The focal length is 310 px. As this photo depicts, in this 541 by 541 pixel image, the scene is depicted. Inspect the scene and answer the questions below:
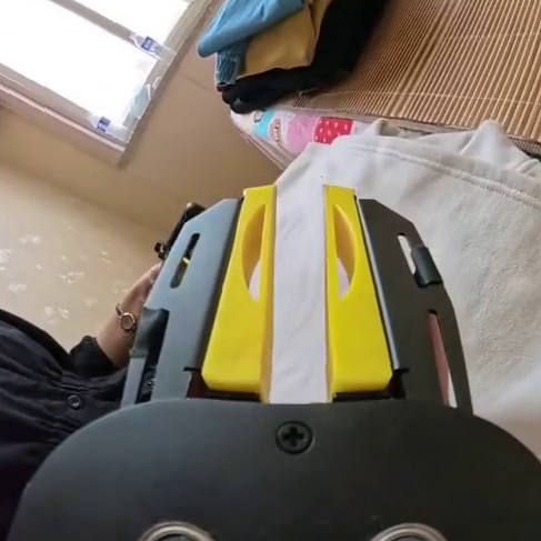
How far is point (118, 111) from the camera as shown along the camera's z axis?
4.658 feet

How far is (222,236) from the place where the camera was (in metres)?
0.095

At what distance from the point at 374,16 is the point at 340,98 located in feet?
0.658

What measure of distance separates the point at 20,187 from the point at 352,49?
59.65 inches

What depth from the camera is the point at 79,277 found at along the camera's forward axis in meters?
0.984

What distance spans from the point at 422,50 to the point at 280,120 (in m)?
0.404

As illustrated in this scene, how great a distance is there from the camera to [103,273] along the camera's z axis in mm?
1093

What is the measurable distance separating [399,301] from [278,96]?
0.743 m

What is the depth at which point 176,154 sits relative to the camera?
152.2cm

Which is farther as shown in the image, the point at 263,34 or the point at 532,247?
the point at 263,34

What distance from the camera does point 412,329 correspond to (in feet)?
0.231

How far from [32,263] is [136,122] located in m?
0.904

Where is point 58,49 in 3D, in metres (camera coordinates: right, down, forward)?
(-1.179, -1.082, 1.160)

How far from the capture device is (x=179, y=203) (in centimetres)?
165.4

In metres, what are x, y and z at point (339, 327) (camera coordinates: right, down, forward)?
(0.016, 0.014, 0.074)

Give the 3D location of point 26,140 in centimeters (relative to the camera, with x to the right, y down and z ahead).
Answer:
(-125.7, -56.9, 121.1)

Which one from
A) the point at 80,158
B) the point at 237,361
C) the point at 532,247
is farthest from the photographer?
the point at 80,158

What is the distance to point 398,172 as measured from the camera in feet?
0.873

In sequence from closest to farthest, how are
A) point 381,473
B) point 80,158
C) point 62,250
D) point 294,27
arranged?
point 381,473 < point 294,27 < point 62,250 < point 80,158

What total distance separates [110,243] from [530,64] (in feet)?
4.871

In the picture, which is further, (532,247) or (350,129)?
(350,129)

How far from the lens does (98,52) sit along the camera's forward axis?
124.5 centimetres

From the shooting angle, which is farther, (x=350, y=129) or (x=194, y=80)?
(x=194, y=80)
